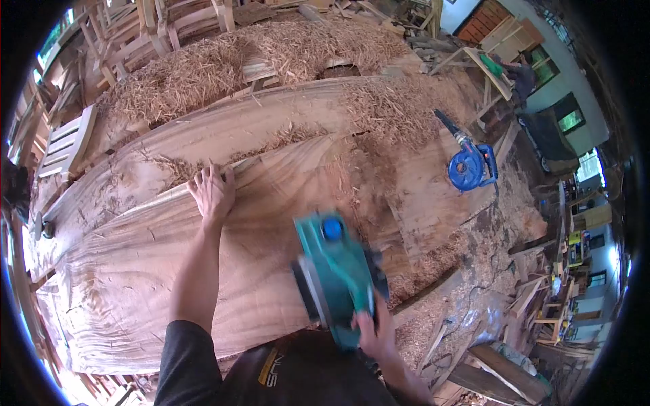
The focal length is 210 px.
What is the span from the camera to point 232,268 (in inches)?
16.35

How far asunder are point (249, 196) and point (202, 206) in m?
0.115

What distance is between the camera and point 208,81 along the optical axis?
1.762ft

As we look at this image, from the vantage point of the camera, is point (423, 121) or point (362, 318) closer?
point (362, 318)

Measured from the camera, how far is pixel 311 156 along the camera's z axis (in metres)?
0.529

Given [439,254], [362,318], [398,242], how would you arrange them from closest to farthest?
[362,318]
[398,242]
[439,254]

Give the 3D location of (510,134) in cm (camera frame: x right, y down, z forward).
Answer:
(296.1, -111.8, 207.5)

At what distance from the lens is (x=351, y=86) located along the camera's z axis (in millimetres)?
683

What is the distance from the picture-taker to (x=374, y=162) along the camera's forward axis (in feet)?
2.003

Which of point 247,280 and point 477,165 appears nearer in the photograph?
point 247,280

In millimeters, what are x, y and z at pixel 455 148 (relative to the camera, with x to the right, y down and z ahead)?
(561, -243, 712)

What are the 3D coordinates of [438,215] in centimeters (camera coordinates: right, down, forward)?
(39.4, 3.2, 61.3)

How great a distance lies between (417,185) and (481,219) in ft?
6.515

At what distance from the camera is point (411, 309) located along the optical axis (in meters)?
1.270

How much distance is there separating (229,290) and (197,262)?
0.127 meters

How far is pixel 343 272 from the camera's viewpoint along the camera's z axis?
33.0cm

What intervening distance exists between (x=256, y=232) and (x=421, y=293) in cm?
130.5

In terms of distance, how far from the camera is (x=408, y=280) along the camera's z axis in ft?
4.746

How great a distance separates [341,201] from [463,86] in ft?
12.301

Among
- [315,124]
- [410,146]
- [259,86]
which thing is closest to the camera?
[315,124]

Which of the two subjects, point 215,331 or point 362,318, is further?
point 215,331

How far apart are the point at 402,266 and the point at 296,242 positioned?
281mm

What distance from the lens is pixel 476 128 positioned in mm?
2319
